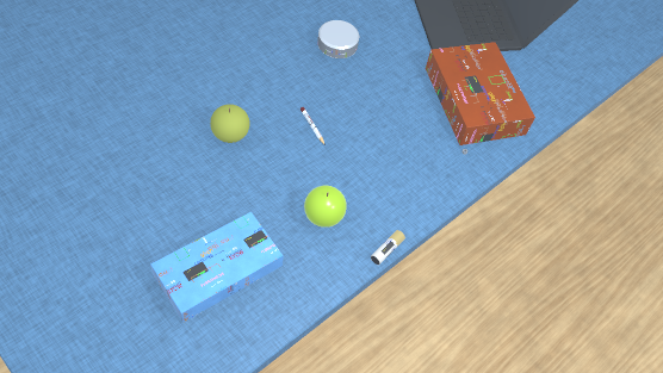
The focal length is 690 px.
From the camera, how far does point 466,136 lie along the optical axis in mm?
1310

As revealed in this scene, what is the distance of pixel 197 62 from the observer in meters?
1.382

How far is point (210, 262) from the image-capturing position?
1.102 m

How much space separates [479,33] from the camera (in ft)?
4.913

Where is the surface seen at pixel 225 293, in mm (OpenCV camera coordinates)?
(-165, 169, 1097)

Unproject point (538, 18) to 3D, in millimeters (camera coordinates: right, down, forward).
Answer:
(451, -366, 1467)

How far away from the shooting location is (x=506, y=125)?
131.5 cm

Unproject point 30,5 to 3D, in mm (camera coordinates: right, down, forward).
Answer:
(-605, -366, 1421)

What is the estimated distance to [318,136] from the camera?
1300mm

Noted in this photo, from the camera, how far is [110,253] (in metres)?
1.135

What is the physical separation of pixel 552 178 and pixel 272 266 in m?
1.250

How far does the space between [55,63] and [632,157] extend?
1720 mm

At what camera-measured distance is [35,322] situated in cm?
106.1

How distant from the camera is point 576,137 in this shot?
86.36 inches
